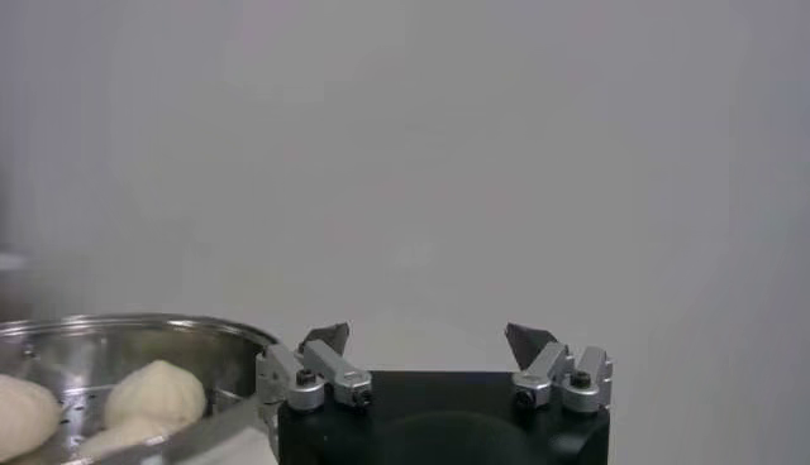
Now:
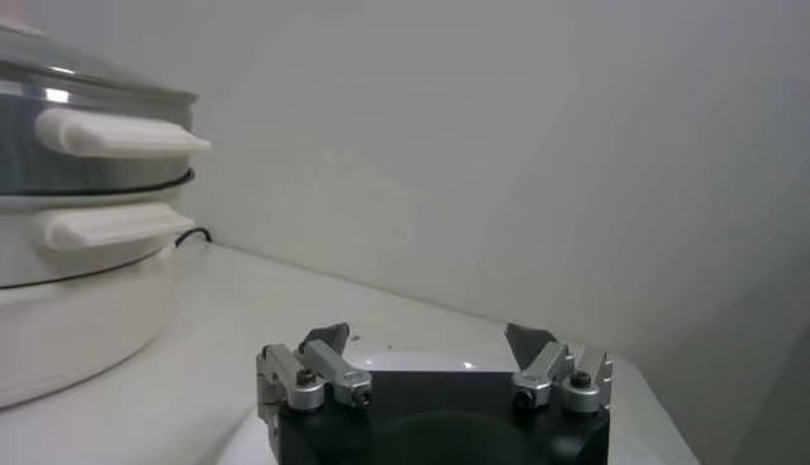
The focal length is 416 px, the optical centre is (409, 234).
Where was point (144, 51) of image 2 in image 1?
[256, 261]
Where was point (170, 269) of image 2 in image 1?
out of view
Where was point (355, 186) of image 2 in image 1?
hidden
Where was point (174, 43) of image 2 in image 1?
[280, 252]
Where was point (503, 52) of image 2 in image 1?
[635, 242]
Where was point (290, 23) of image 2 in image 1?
[388, 226]
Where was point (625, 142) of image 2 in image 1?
out of view
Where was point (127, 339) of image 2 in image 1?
out of view
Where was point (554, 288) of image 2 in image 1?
out of view
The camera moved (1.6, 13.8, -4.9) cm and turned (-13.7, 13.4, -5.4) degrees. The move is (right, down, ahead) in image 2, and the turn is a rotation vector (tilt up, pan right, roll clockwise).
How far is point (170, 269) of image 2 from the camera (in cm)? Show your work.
In image 1: out of view, so can't triangulate
Estimated depth: about 37.1 cm
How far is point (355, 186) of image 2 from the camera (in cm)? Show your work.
In image 1: hidden, so can't triangulate
Estimated depth: about 57.2 cm
